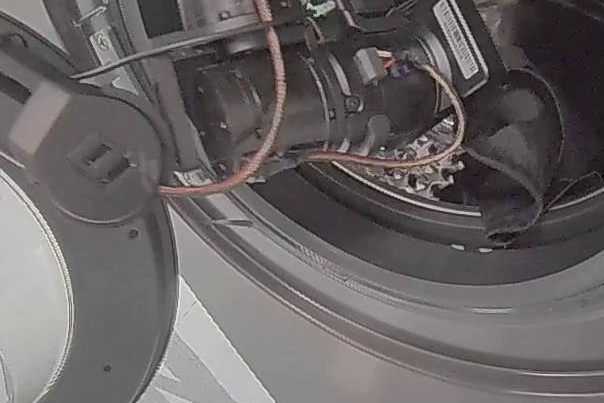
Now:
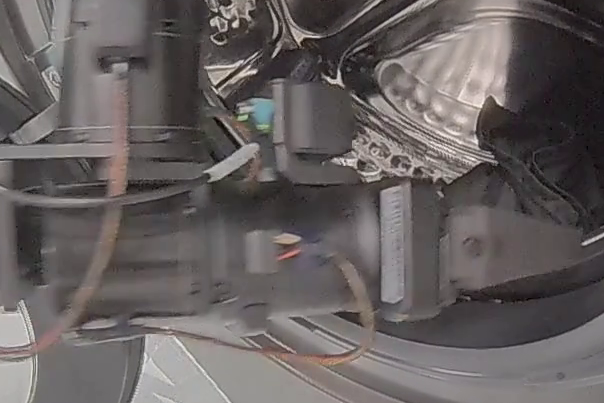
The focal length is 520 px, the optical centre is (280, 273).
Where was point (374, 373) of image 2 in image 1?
[399, 325]
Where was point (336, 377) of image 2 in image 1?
[363, 330]
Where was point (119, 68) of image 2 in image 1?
moved
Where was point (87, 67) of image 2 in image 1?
moved
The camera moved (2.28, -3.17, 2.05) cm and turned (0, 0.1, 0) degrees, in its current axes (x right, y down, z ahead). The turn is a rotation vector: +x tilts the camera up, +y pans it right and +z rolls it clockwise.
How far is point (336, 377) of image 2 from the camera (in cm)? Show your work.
In image 1: (363, 330)
Lens distortion: small
Corrected for the turn = (363, 330) rotated by (0, -0.1, 0) degrees = (362, 330)
Disparity in y = 330 - 377 = -47 px
Pixels from centre = 330 - 273 = 57 px
Depth = (focal length * move down - pixels from centre * move ahead) / disparity = (520 * (-3.17) - 57 * 2.05) / (-47) = (-1648.4 - 116.85) / (-47) = -1765.25 / (-47) = 37.6 cm
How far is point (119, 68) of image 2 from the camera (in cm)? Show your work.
In image 1: it moved, so can't triangulate
Depth ~ 17.3 cm
